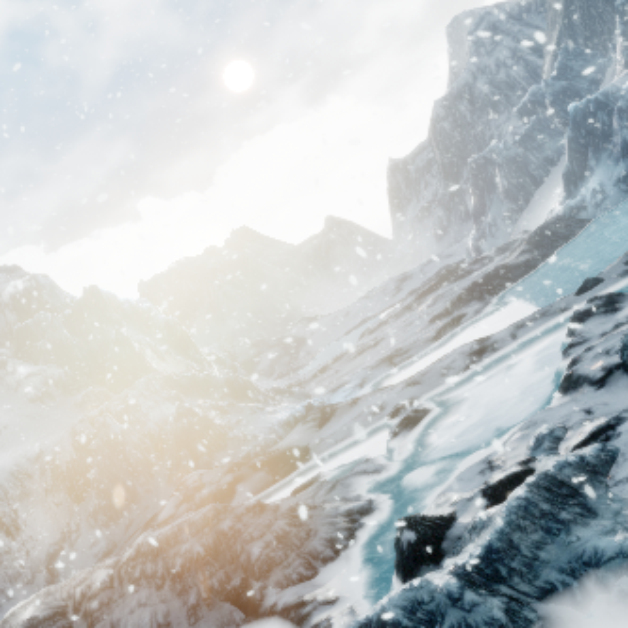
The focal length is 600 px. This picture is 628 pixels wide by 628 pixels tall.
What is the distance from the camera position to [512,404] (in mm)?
14106

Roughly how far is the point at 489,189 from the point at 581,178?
14.5 m

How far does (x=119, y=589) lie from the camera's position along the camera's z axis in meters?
11.9

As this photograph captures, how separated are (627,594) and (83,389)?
3648cm

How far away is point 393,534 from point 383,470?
8.75ft

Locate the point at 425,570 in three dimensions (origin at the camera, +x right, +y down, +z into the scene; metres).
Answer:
(1.23, 3.08, 8.10)

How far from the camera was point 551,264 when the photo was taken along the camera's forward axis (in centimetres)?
2971

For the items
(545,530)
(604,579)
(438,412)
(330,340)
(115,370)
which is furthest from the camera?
(330,340)

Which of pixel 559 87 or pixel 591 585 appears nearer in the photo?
pixel 591 585

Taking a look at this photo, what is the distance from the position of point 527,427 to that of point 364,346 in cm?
2681

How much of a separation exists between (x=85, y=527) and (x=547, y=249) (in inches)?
989

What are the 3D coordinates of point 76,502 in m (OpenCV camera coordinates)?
(-10.01, 7.85, 24.57)

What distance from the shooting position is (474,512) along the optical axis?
8615 millimetres

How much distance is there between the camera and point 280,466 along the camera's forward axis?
18488mm

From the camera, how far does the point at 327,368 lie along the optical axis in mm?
37144

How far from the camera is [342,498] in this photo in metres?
12.5

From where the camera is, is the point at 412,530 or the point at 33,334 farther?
the point at 33,334

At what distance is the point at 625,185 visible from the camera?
36.0 meters

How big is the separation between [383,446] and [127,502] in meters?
12.2

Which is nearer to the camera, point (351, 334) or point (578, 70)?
point (578, 70)

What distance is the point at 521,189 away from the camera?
50628 mm

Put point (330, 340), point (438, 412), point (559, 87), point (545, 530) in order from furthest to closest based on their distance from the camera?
point (330, 340) > point (559, 87) > point (438, 412) > point (545, 530)

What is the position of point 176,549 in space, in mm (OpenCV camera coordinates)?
(-2696, 4425, 11599)
